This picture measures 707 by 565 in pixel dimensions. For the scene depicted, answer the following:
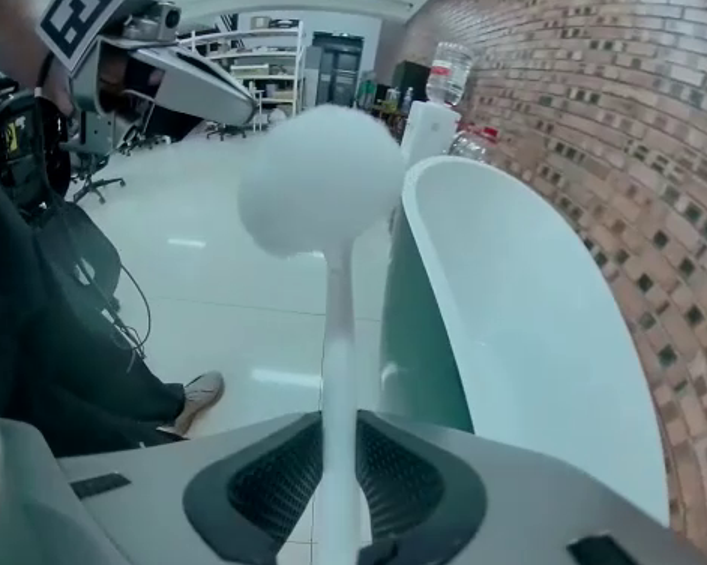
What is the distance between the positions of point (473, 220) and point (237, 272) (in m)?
1.018

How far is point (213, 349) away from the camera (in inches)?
28.62

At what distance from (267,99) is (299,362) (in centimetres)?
463.5

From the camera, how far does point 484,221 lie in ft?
2.323

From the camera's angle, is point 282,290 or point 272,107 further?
point 272,107

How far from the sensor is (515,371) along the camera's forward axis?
0.615 meters

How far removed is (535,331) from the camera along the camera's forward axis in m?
0.613

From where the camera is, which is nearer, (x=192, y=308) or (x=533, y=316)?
(x=533, y=316)

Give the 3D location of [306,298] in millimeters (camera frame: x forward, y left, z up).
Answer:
(996, 207, -69)

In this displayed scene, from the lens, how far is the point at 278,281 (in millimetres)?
1036

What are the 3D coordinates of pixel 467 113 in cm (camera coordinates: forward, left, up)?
(135.5, -82.2, 121.9)

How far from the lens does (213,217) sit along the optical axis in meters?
1.344

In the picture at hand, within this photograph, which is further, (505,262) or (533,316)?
(505,262)

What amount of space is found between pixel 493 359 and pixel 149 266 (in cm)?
159.3

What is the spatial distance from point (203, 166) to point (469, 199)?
257.0cm

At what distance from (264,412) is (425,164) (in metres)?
0.866

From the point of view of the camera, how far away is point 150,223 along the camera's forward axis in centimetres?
119.8

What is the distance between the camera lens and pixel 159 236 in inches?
43.92

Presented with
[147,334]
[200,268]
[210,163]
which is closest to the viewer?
[147,334]

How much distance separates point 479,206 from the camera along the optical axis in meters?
0.696

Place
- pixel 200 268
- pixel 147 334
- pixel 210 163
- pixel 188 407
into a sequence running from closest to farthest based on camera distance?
pixel 188 407
pixel 147 334
pixel 200 268
pixel 210 163

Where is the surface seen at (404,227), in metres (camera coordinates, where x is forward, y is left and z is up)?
(0.438, -0.100, 0.108)

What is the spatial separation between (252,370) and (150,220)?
4.521ft
